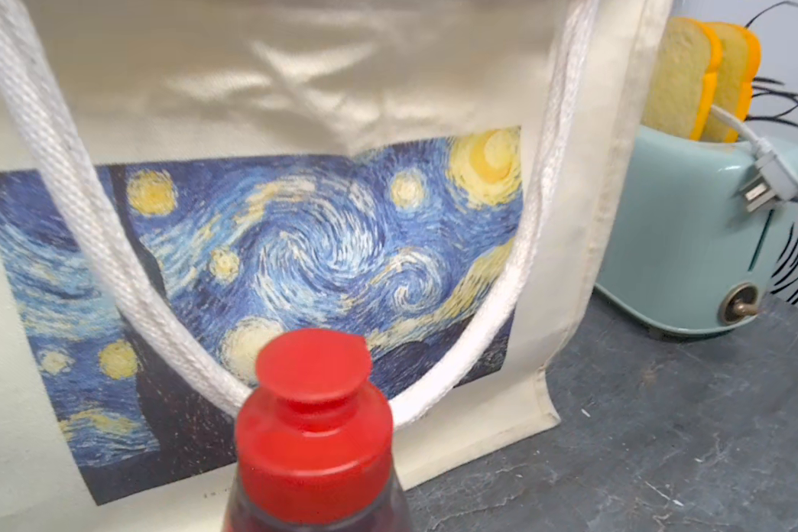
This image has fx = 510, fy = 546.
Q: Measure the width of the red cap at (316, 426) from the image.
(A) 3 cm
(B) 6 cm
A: A
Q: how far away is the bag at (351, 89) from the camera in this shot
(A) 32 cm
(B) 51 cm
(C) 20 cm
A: C
